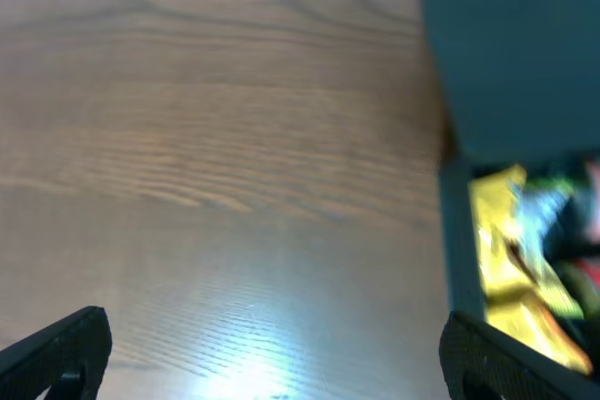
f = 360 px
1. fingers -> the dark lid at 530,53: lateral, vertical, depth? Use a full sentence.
For the tool tip to get to the dark lid at 530,53, move it 23.5 centimetres to the right, 4.9 centimetres up and 28.1 centimetres forward.
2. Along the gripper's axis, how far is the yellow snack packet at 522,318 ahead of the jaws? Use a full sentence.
The yellow snack packet at 522,318 lies ahead of the gripper tips, along the gripper axis, by 14.2 centimetres.
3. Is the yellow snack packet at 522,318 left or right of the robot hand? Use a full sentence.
From the hand's current position, the yellow snack packet at 522,318 is to the right.
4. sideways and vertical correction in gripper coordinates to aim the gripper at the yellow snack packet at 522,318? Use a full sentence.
To line the gripper up with the yellow snack packet at 522,318 in its own frame, it should move 19.7 centimetres to the right and 13.5 centimetres down.
